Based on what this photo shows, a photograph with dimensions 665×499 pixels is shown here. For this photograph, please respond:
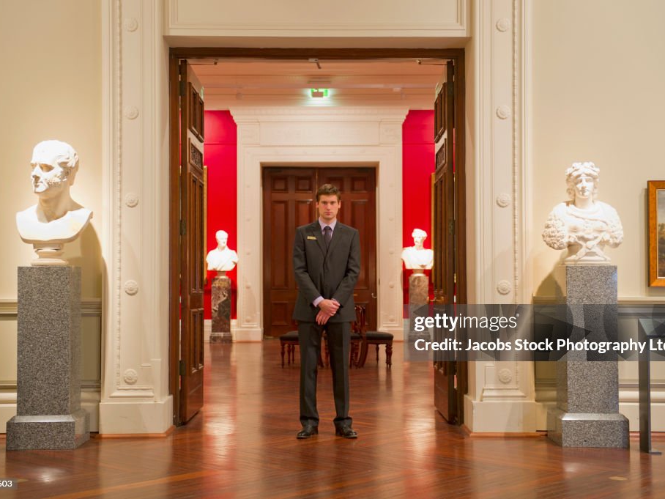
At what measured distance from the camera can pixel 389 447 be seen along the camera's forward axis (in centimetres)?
513

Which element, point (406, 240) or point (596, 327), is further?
point (406, 240)

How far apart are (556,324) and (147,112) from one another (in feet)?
11.3

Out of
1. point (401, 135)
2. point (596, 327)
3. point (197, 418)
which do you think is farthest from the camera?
point (401, 135)

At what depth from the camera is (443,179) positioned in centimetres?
639

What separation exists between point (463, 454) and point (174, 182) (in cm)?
303

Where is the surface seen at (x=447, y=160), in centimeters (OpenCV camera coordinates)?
(96, -74, 616)

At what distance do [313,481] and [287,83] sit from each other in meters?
9.47

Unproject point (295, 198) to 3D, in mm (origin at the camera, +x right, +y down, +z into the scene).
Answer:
(-727, -1007, 14514)

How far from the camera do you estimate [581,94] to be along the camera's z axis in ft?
19.0

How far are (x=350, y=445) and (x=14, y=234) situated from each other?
305cm

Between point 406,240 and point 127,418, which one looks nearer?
point 127,418

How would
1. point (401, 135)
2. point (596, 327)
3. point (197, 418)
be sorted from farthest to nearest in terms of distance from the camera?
point (401, 135), point (197, 418), point (596, 327)

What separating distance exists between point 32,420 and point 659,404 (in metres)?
4.68

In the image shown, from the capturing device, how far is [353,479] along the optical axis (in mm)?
4227

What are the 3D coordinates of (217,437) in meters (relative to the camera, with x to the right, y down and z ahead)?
(-0.85, 1.39, 5.49)

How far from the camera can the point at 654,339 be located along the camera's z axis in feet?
18.2

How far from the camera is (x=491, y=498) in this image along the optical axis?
3.84 metres

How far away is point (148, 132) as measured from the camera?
5.61 meters

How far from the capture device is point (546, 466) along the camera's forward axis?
15.0ft

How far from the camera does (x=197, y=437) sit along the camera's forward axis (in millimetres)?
5501

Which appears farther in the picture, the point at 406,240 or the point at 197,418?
the point at 406,240

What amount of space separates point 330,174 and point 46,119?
9043mm
